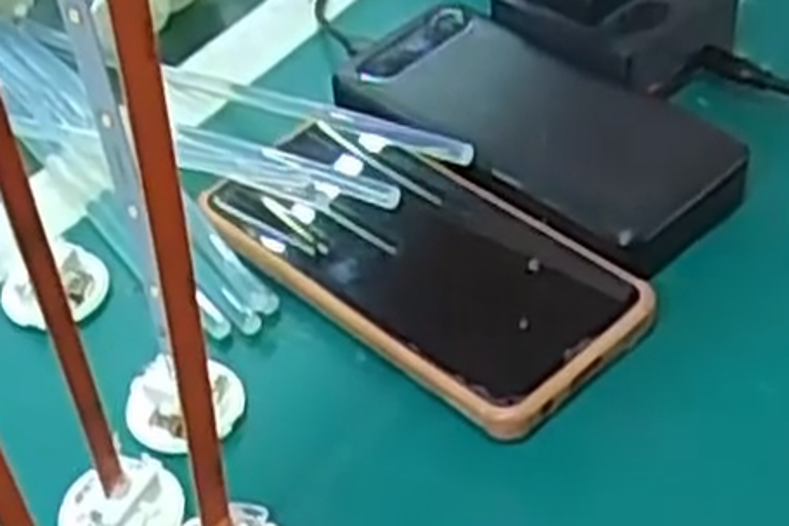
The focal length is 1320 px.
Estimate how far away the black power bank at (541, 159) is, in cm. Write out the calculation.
Edge pixels: (388, 35), (716, 225)
Real size ≈ 14.8 cm
Size in pixels = √((716 − 388)² + (225 − 35)²) = 379 px
Depth = focal length × real size ÷ size in pixels = 1320 × 14.8 ÷ 379 = 51.5 cm
